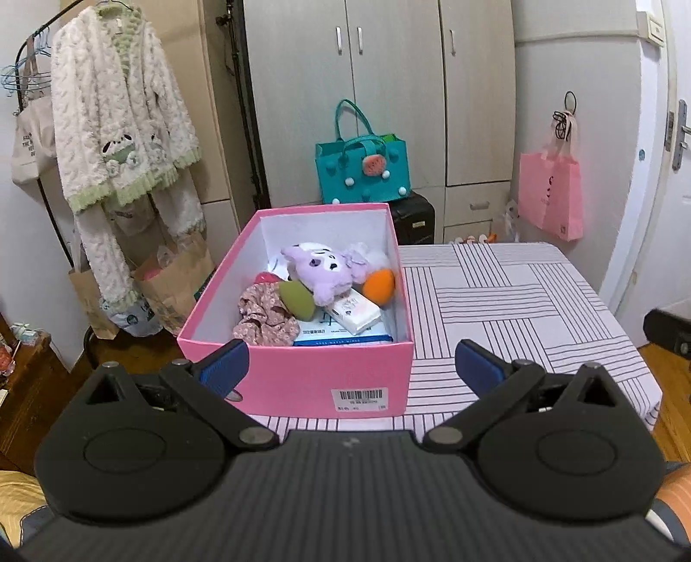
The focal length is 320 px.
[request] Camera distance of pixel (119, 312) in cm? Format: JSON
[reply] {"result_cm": 80.1}
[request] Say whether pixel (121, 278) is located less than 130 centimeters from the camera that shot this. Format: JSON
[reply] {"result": true}
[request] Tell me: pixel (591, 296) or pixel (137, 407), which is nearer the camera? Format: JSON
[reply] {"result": "pixel (137, 407)"}
